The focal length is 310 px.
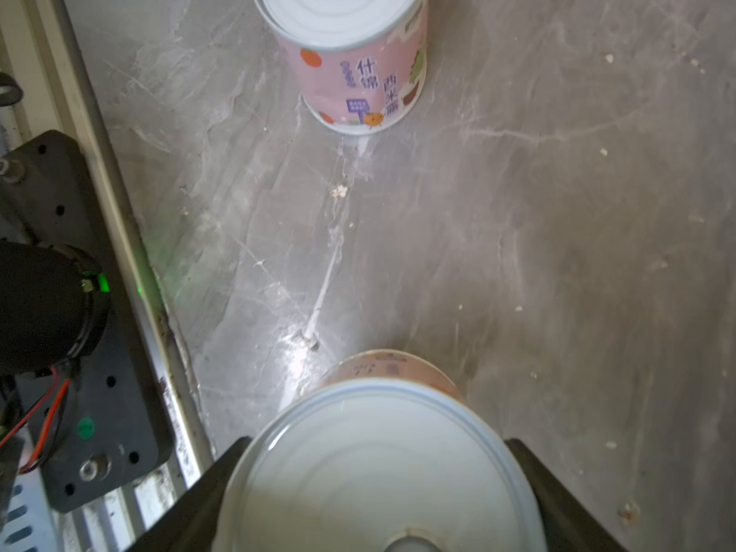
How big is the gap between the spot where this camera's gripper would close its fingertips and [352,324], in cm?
8.0

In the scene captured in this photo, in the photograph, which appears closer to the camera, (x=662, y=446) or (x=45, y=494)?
(x=662, y=446)

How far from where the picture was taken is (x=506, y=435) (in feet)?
0.507

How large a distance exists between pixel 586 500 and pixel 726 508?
0.061 metres

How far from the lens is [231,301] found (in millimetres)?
180

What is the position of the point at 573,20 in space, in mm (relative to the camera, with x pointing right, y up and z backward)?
(114, 132, -171)

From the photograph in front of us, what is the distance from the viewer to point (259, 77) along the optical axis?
192 mm

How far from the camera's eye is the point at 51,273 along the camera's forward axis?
0.516 feet

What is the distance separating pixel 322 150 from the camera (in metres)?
0.182

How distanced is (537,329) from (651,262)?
2.53 inches

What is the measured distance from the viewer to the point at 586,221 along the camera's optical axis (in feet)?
0.525

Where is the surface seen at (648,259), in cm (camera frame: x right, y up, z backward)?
(14.2, 0.8, -15.5)

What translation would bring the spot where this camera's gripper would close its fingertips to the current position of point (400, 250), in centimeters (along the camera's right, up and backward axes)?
(1.7, 6.4, -7.6)

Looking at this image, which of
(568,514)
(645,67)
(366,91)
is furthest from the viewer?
(645,67)

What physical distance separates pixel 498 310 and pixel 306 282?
0.104 meters

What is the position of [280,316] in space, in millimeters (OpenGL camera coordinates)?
(-49, -21, -175)

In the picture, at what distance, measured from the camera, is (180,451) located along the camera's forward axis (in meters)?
0.172

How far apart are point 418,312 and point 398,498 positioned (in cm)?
10.1

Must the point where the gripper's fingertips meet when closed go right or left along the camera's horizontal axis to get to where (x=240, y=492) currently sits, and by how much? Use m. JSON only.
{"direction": "left", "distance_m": 0.032}

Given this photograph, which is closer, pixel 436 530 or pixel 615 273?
pixel 436 530

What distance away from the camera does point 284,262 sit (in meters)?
0.178

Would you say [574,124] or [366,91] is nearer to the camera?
[366,91]

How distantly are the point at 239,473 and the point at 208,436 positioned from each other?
123 mm

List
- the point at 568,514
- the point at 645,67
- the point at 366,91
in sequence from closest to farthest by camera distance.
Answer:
the point at 568,514, the point at 366,91, the point at 645,67

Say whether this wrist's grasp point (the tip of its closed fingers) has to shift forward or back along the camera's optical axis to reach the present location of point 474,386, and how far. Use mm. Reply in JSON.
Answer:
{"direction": "forward", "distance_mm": 64}

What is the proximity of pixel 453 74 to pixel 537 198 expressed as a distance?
0.081 metres

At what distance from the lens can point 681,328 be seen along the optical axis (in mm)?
150
